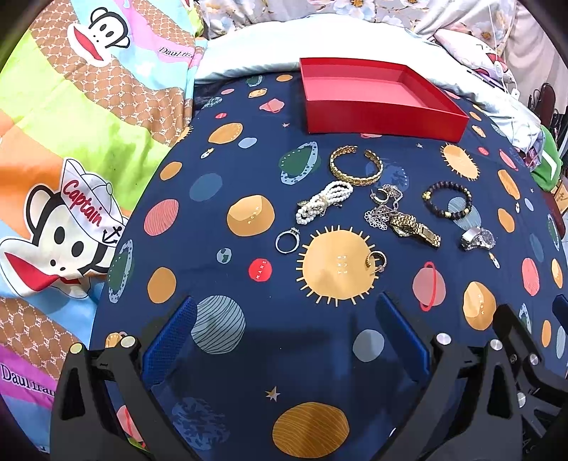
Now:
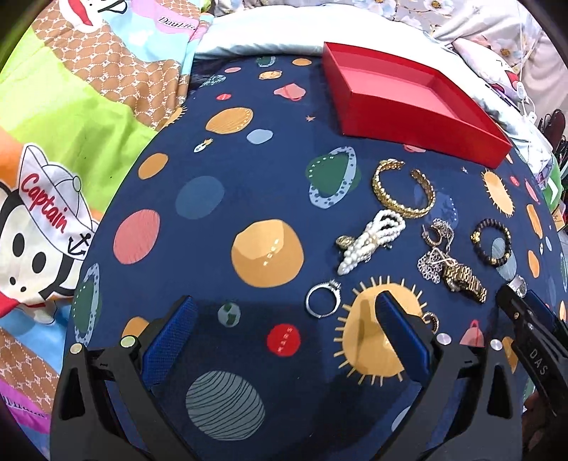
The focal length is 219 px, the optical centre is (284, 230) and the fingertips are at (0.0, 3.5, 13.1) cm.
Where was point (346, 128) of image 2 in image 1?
[310, 128]
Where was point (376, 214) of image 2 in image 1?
[329, 184]
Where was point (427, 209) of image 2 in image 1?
[374, 177]
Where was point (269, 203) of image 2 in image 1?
[252, 185]
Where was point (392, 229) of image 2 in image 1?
[340, 192]
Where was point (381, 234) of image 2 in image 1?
[330, 196]
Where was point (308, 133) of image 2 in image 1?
[283, 136]
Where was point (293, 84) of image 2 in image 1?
[274, 99]
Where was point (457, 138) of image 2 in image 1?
[413, 122]
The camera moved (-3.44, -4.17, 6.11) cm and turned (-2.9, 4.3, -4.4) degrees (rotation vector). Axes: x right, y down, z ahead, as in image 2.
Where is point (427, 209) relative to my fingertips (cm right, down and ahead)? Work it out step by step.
Same point in image 1: (374, 177)
Lens distortion: too large to triangulate
Estimated depth ~ 14.8 cm
Right of the camera ~ 11.5 cm
Down from the camera ~ -1.7 cm
From the fingertips = (right, down, depth) - fingertips = (11.5, -1.7, 14.8) - (0.0, 3.5, 13.1) = (11.5, -5.2, 1.7) cm
If I closed now, would that point be between the fingertips? no
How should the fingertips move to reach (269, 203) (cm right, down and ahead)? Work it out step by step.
Same point in image 1: (252, 185)
Lens distortion: small
Corrected for the turn = (252, 185) rotated by (2.9, -4.3, 4.4) degrees = (239, 170)
Parallax in y = 170 - 203 = -33 px
Pixels from centre = 170 - 230 = -60 px
Depth = (focal length * move down - pixels from centre * move ahead) / parallax = (219 * (-4.17) - (-60) * 6.11) / (-33) = (-913.23 - (-366.6)) / (-33) = -546.63 / (-33) = 16.6 cm
Right of the camera = (x - centre x) * depth / focal length = (269 - 284) * 16.6 / 219 = -1.1 cm
Down from the camera = (y - centre y) * depth / focal length = (203 - 230) * 16.6 / 219 = -2.0 cm
From the fingertips = (right, down, depth) - fingertips = (-1.1, -2.0, 16.6) - (0.0, 3.5, 13.1) = (-1.1, -5.5, 3.5) cm
If I closed now, would that point be between the fingertips? no
